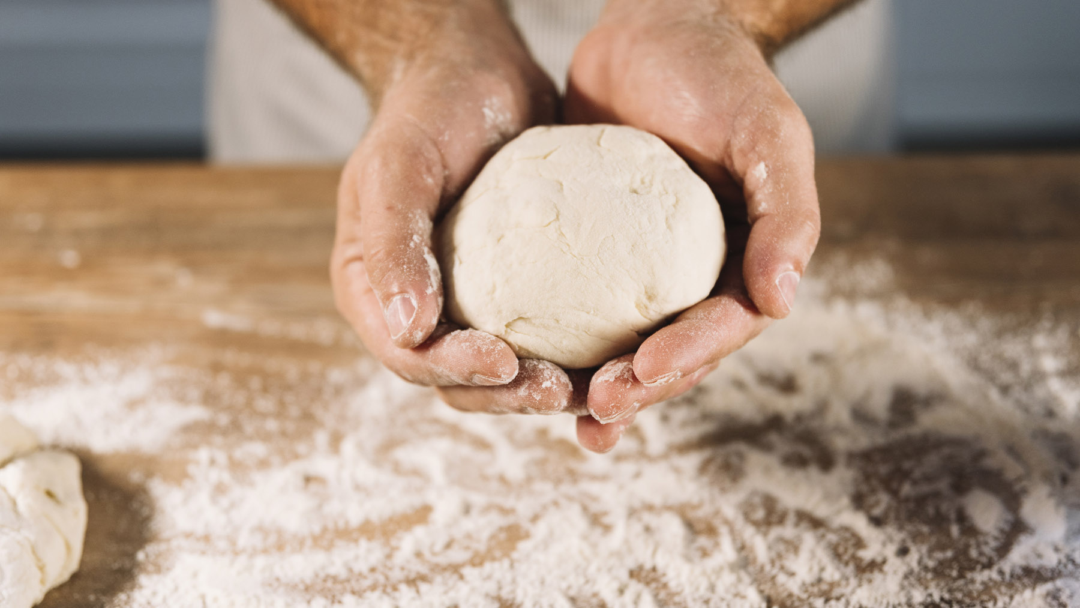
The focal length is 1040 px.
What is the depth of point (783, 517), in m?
0.456
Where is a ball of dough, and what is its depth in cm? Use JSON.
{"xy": [579, 243], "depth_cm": 40.1}
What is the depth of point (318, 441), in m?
0.498
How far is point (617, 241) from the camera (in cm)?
40.0
